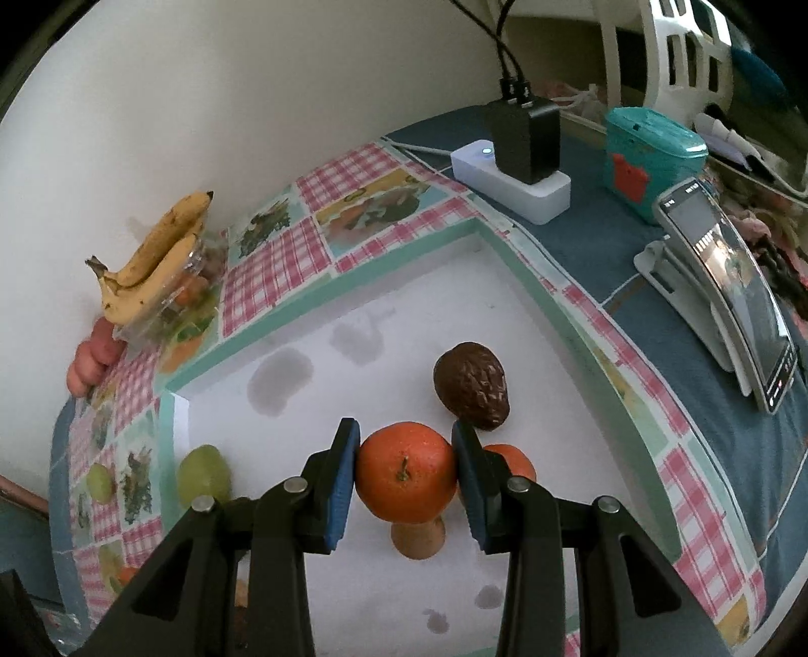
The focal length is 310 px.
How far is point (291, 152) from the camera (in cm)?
36.6
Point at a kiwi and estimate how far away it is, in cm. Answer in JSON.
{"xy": [418, 541], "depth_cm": 12.0}
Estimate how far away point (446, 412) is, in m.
0.169
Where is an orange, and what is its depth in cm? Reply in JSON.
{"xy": [407, 473], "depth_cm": 9.5}
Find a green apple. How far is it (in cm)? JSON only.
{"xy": [203, 473], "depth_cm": 16.2}
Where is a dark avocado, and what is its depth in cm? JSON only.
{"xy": [472, 384], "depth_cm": 14.3}
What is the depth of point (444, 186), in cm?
26.5
